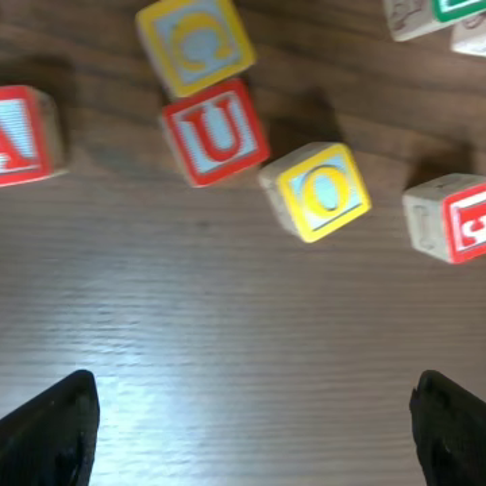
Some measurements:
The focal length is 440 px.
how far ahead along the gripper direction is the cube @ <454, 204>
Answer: around 98 mm
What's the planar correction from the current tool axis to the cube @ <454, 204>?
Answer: right by 84 mm, up by 8 mm
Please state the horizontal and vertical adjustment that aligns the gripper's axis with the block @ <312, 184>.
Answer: right by 23 mm, up by 20 mm
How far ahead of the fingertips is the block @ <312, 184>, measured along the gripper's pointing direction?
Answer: around 86 mm
